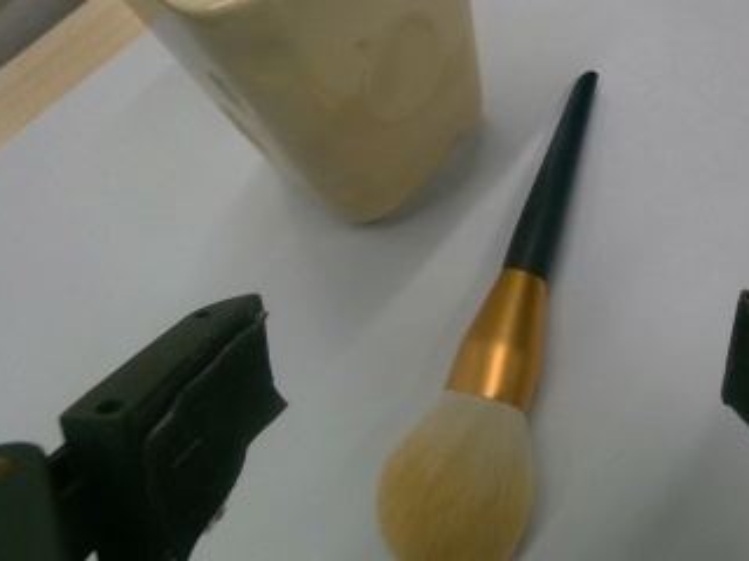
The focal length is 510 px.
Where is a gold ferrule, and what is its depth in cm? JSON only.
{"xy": [497, 361], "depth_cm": 15.7}
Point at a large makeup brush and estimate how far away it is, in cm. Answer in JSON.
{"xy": [455, 492], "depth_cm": 13.5}
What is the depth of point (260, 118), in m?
0.146
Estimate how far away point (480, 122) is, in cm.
22.0
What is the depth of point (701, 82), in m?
0.209
